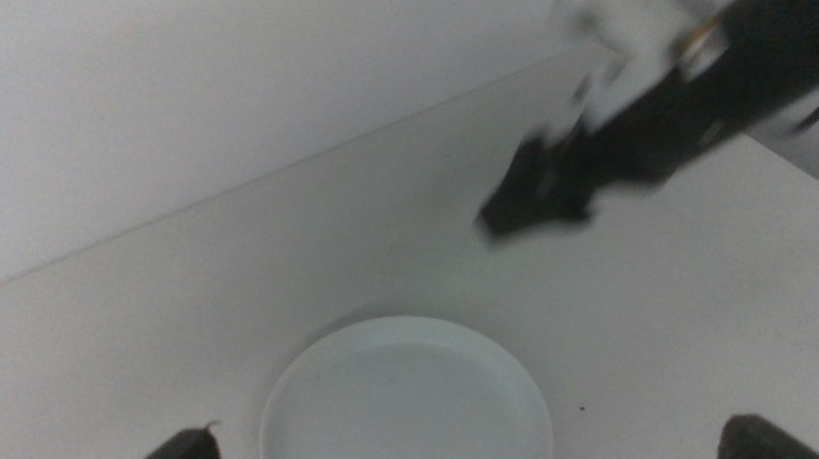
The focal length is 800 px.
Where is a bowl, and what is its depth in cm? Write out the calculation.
Pixel: (406, 436)
Endpoints: (260, 445), (552, 445)
Size in the image = 552 - 260 = 292 px
Actual size ≈ 19.3 cm
Distance from the camera = focal length × actual size / size in the image = 800 × 19.3 / 292 = 52.9 cm
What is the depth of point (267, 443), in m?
0.532
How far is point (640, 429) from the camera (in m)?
0.564
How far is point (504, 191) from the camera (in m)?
0.411
